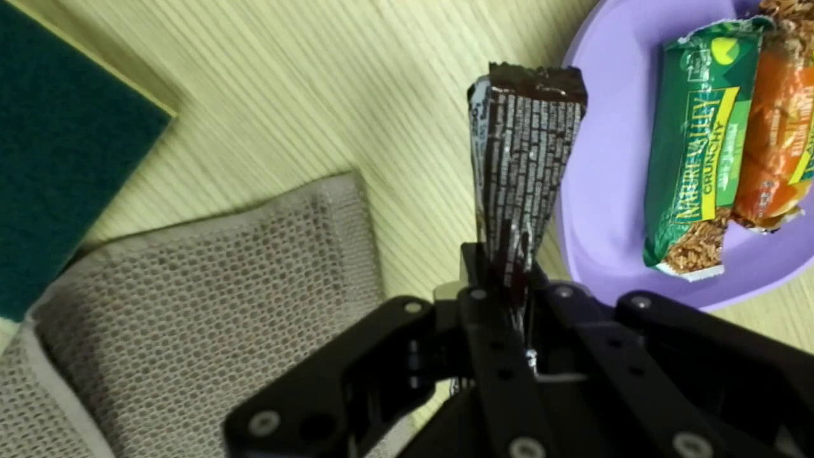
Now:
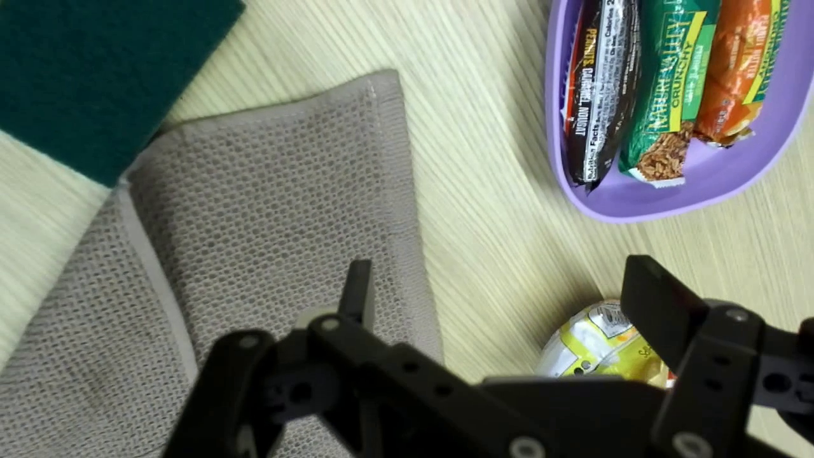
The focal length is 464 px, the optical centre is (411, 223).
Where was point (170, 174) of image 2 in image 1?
[94, 298]
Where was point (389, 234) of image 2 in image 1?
hidden
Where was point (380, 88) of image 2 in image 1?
[336, 193]
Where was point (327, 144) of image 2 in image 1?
[278, 255]
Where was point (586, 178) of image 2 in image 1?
hidden
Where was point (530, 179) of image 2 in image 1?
hidden
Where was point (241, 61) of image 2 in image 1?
[174, 172]
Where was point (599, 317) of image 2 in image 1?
hidden
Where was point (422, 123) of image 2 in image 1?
[389, 226]
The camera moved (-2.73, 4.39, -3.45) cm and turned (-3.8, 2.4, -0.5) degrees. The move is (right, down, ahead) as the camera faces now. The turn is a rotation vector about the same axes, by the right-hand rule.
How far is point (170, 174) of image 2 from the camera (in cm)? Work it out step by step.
Match in image 1: (94, 298)
Lens distortion: small
With the camera's turn undone = (94, 298) rotated by (3.8, -2.4, 0.5) degrees = (67, 266)
Shift in x = 67 − 170 = -103 px
Pixels from centre = 67 − 411 = -344 px
Depth = (focal length × move right − pixels from centre × move ahead) ÷ shift = (464 × (-2.73) − (-344) × (-3.45)) ÷ (-103) = (-1266.72 − 1186.8) ÷ (-103) = -2453.52 ÷ (-103) = 23.8 cm
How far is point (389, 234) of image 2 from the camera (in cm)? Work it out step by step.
Match in image 1: hidden, so can't triangulate
Estimated depth ≈ 28.6 cm
